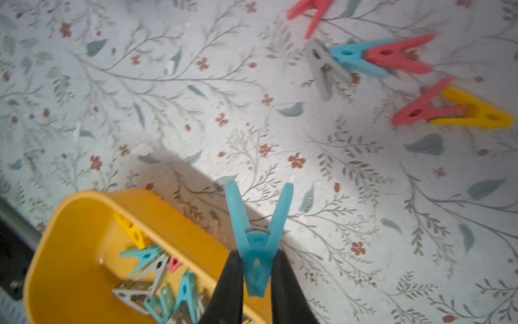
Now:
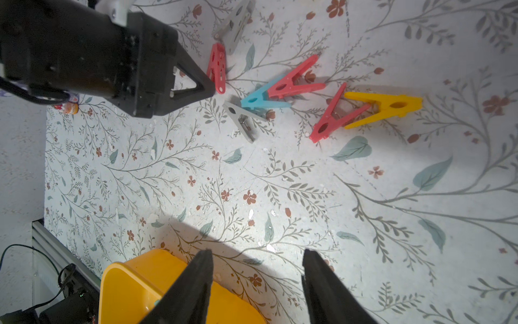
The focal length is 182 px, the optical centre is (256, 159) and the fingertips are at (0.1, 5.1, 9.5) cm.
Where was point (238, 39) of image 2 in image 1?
out of view
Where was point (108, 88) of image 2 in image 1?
out of view
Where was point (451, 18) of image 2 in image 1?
out of view
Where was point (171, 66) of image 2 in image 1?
out of view
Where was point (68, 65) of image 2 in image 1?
out of view
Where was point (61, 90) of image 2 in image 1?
out of view
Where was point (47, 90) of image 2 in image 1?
out of view
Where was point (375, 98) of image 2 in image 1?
[475, 103]
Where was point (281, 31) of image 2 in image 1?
out of view
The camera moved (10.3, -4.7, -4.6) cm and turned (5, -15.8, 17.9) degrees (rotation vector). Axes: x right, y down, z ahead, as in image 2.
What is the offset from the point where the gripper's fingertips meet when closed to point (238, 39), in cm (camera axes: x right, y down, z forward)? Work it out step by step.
Same point in image 1: out of view, so can't triangulate
Depth ≈ 21.4 cm
Right of the camera ≈ -2.1 cm
Down from the camera ≈ -13.2 cm
From the fingertips = (right, down, depth) - fingertips = (-2.1, -13.2, 21.4) - (0.1, 5.1, 9.5) = (-2.2, -18.3, 11.9) cm
Is that point where the fingertips would close? no
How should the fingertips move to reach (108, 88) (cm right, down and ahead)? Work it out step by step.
Same point in image 1: out of view, so can't triangulate
Depth ≈ 13.8 cm
Right of the camera ≈ -11.3 cm
Down from the camera ≈ -5.0 cm
From the fingertips = (right, down, depth) - fingertips = (-11.3, -5.0, 13.8) - (0.1, 5.1, 9.5) = (-11.4, -10.1, 4.3) cm
Is that point where the fingertips would close? no
